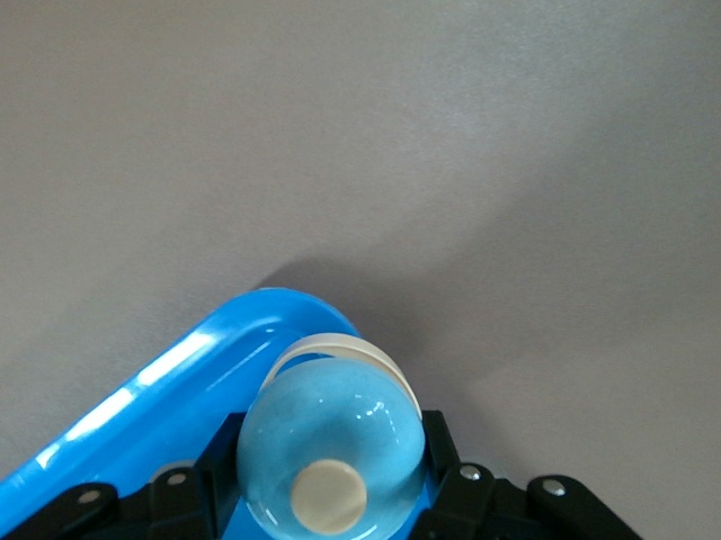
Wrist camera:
camera depth of point (45, 230): 19.4 cm
point (45, 230) to point (82, 352) dist: 5.8 cm
point (82, 352) distance to camera: 20.0 cm
depth to point (605, 74): 18.4 cm
sensor-to-point (74, 233) distance: 19.4 cm
viewer distance to point (426, 394): 20.1 cm
